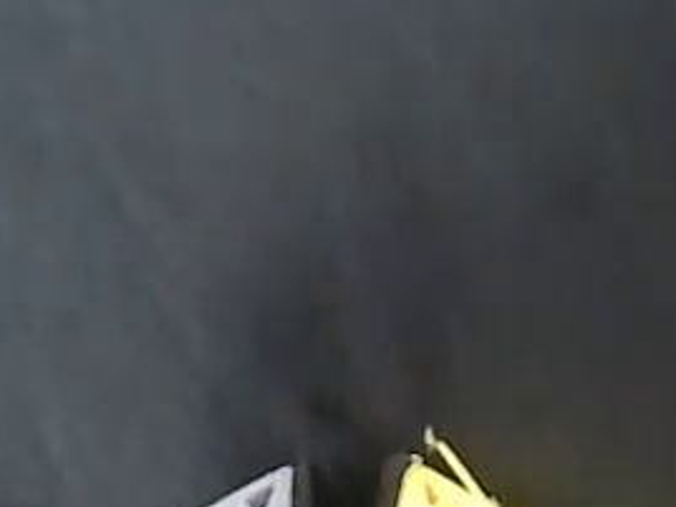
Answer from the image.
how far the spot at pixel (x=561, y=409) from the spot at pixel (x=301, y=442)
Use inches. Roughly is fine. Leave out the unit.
1
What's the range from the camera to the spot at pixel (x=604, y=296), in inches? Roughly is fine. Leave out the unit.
5
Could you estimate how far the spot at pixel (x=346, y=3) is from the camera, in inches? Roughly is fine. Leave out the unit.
4
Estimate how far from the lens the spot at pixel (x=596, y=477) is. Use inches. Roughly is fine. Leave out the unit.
5
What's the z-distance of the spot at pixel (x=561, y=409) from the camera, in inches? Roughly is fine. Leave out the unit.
5
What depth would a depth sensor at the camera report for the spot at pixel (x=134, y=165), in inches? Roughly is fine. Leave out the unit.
5
